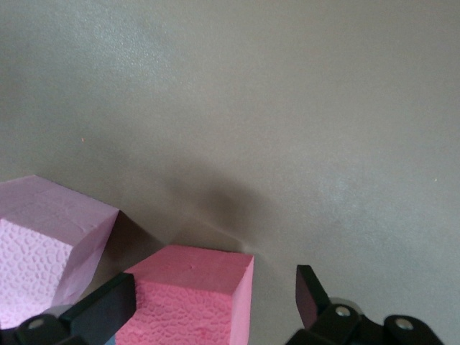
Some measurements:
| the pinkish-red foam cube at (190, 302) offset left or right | left: 0.010 m |
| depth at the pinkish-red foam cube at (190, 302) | 0.134 m |
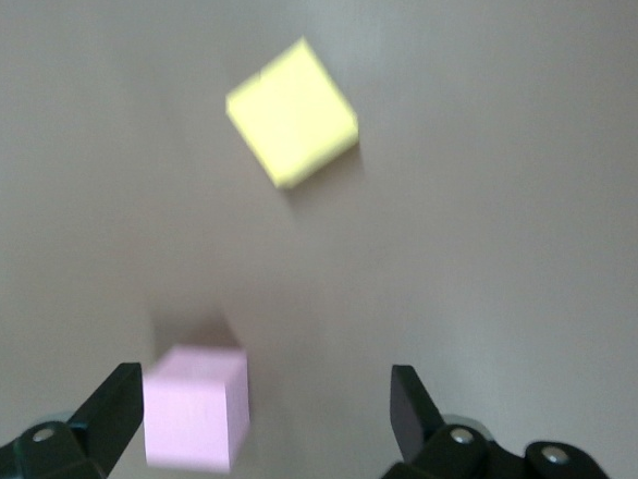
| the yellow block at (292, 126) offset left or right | right: 0.010 m |
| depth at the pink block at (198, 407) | 0.294 m |
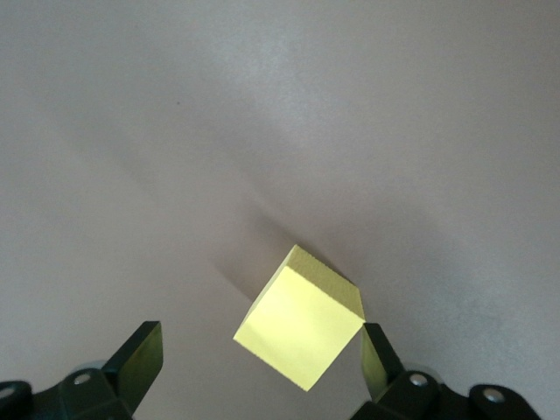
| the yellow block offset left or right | right: 0.023 m |
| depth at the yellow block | 0.214 m |
